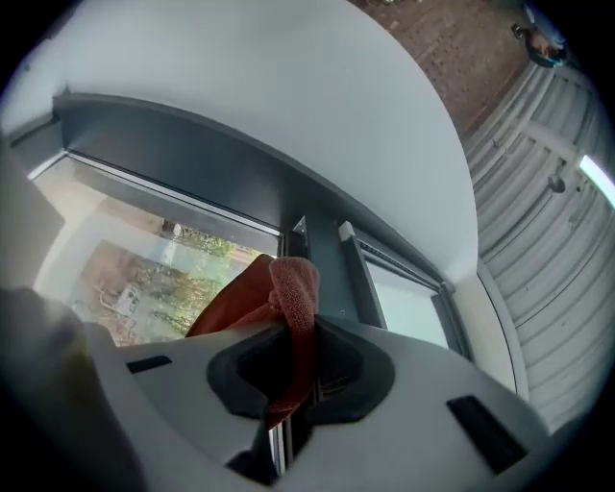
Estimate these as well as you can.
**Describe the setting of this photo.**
It is indoors beside a dark-framed window, with white walls, a brick area and a pale ridged surface in view.

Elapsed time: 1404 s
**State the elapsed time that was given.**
The elapsed time given is 1404 s.

**Camera-to-point at column 371, row 204 range? Reply in plain English.**
The camera is 28.7 centimeters from the point at column 371, row 204.

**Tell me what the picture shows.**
A wide-angle view from a gripper shows a reddish-pink cloth held between its dark jaws near a window, with some greenery visible through the glass.

**How far is the point at column 377, row 301 from me, looking through this camera? Reply in plain English.**
That's 15.9 centimeters.

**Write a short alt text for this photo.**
A gripper holds a reddish-pink cloth in front of a dark-framed window.

**How far off is the point at column 221, row 163 from the point at column 255, row 180? Reply in plain English.**
I'd say 5.5 centimeters.

**how far between the cloth seen at column 281, row 293 and the point at column 377, row 301
Reply in plain English.**
They're about 12.6 centimeters apart.

